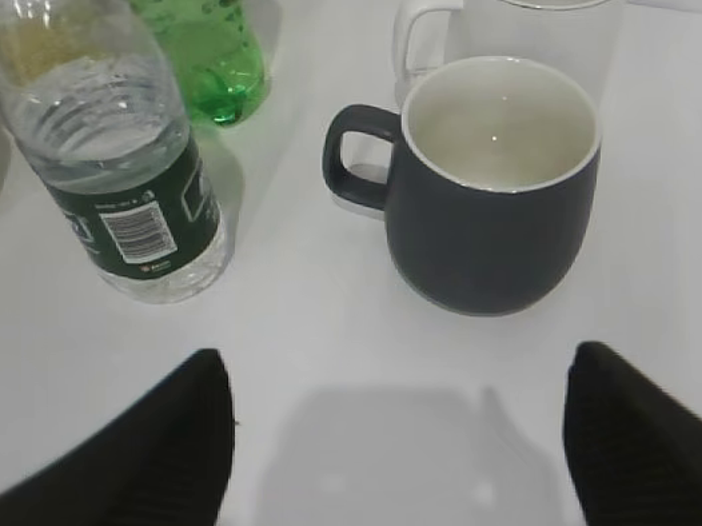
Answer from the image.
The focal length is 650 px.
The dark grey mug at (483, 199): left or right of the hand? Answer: Right.
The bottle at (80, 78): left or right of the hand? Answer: Left.
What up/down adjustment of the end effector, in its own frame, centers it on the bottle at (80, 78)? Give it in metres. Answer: 0.041 metres up.
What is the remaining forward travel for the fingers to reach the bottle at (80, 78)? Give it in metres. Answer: 0.111 metres.
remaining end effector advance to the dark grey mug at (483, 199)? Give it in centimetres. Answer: 11.3 centimetres.
